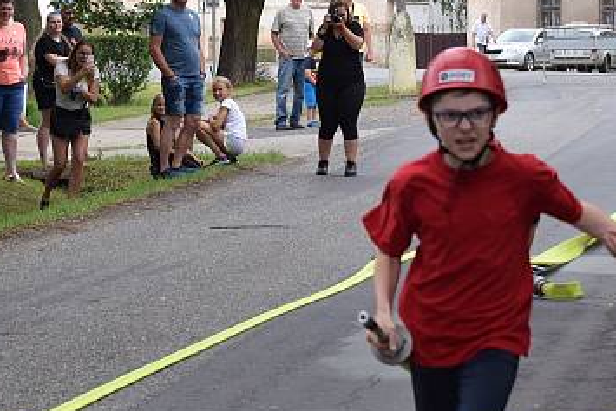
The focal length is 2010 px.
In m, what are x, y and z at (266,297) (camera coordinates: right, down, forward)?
(-0.24, 0.53, 11.67)

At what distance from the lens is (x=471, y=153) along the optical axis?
17.9 ft

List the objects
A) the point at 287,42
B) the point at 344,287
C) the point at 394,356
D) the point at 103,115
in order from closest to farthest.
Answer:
the point at 394,356 → the point at 344,287 → the point at 287,42 → the point at 103,115

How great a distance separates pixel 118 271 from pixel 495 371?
25.9 ft

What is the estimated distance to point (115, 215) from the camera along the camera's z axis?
55.5ft

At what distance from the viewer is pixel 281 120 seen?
28.2 m

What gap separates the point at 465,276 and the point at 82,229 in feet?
35.0

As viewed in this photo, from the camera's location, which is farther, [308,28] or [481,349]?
[308,28]

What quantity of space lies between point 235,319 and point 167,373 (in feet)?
5.32

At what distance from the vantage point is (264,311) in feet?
36.4

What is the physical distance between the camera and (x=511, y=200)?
18.1 feet

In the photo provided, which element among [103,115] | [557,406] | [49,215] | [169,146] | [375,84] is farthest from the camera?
[375,84]

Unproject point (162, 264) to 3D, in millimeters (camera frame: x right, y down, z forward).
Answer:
(-971, 393, 13462)

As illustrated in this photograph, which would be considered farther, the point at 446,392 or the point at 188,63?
the point at 188,63

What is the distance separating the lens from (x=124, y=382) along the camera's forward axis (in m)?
8.88

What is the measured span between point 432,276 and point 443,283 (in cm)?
4

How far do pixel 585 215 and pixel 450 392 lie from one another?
2.05 feet

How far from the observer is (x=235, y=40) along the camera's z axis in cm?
4390

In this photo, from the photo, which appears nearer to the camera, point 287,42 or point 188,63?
point 188,63

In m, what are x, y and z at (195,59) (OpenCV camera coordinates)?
(-1.12, -1.44, 19.91)

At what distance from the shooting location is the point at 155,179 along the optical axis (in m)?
20.1

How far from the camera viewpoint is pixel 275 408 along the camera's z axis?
8339mm

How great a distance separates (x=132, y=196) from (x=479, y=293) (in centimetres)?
1298
